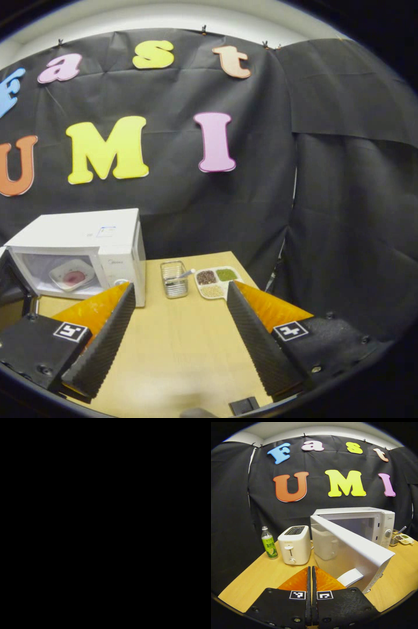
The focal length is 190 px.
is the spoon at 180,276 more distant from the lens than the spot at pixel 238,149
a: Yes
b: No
b: No
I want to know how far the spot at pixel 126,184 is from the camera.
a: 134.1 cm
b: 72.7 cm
b: 72.7 cm
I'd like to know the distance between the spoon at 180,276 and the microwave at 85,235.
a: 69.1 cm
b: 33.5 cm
b: 33.5 cm
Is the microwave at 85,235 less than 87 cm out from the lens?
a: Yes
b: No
a: Yes
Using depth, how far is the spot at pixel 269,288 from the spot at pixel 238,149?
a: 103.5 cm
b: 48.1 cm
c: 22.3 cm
a: 103.5 cm
